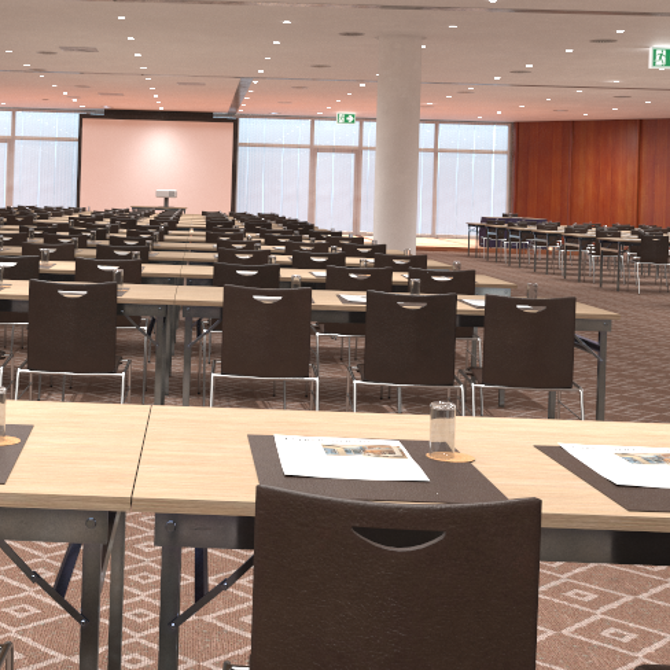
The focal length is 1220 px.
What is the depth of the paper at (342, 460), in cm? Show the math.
Opposite edges: (278, 454), (416, 461)
Real size ≈ 29.3 cm
Size in the image = √((416 − 278)² + (461 − 454)²) = 138 px
Distance = focal length × real size / size in the image = 1220 × 29.3 / 138 = 259.0 cm
